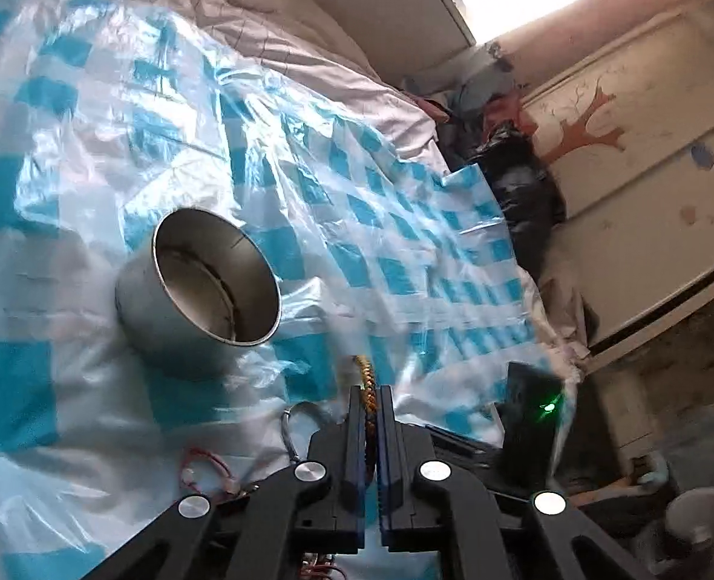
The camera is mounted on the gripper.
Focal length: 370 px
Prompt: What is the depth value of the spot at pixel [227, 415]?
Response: 20.9 centimeters.

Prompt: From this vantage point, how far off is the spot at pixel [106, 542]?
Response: About 11.1 centimeters from the camera.

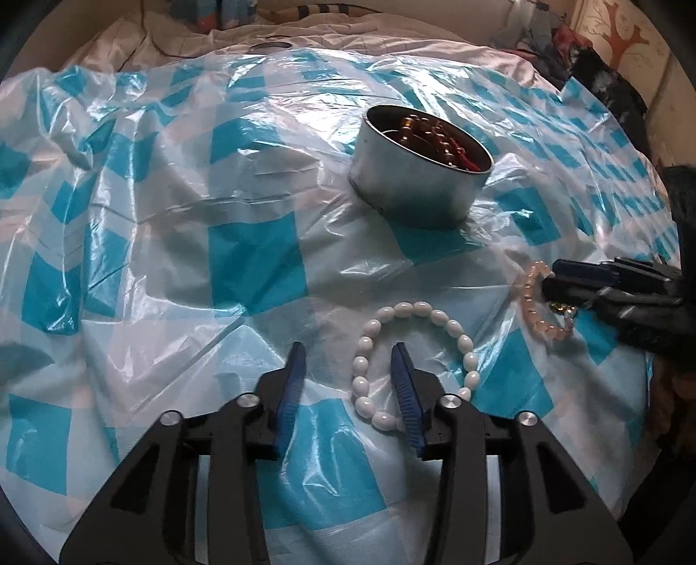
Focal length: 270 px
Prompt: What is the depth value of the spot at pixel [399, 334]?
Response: 13.0 centimeters.

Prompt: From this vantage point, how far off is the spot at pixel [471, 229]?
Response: About 17.2 centimeters from the camera.

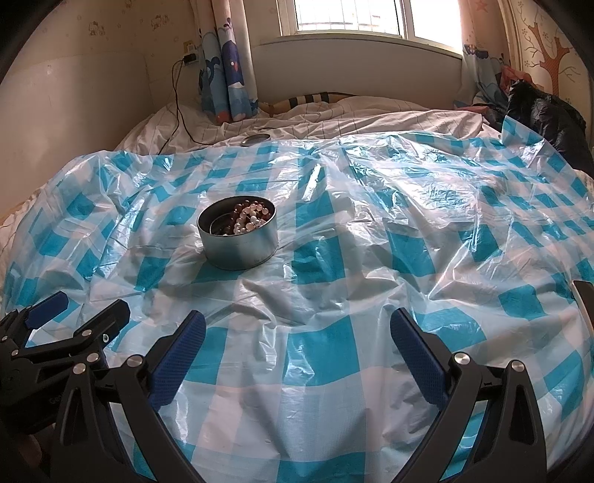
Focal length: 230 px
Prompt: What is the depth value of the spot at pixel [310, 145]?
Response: 59.8 centimeters.

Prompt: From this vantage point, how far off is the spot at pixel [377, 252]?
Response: About 22.4 centimeters from the camera.

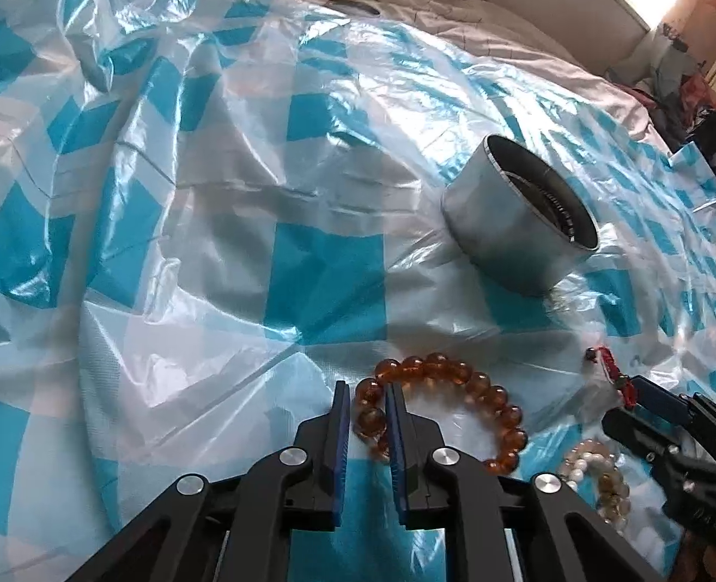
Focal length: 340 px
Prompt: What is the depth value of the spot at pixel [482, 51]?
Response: 50.7 centimeters.

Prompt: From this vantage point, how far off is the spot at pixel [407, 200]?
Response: About 17.9 centimeters from the camera.

